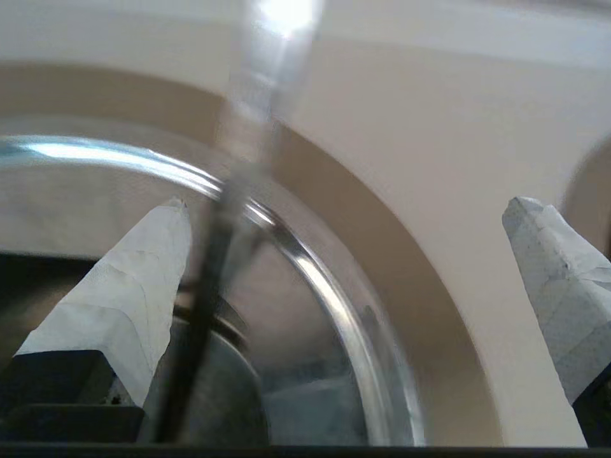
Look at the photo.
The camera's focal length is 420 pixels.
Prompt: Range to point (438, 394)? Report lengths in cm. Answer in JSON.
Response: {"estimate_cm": 16.0}

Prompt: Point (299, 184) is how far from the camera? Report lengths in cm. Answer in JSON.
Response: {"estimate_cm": 17.5}

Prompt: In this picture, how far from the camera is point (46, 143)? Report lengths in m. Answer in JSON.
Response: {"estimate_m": 0.162}

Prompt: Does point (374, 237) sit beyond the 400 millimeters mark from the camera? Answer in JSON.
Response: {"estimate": false}

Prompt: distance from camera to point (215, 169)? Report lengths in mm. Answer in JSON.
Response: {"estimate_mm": 168}

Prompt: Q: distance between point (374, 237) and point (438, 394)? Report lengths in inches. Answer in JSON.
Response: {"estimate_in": 2.6}

